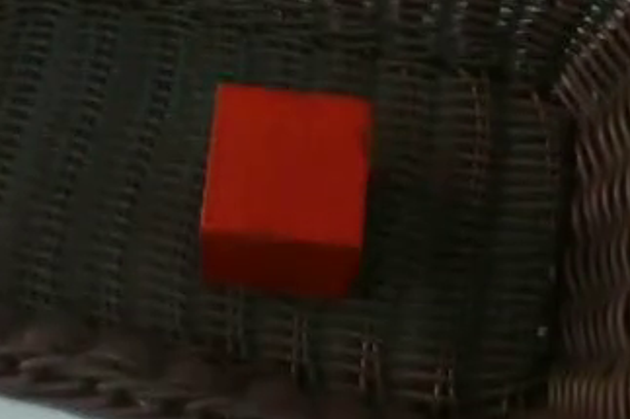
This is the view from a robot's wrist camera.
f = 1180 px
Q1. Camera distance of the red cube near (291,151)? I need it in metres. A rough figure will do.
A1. About 0.36 m

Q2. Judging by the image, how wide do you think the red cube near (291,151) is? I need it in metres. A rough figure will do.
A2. About 0.05 m

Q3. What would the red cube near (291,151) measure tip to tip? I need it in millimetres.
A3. About 68 mm

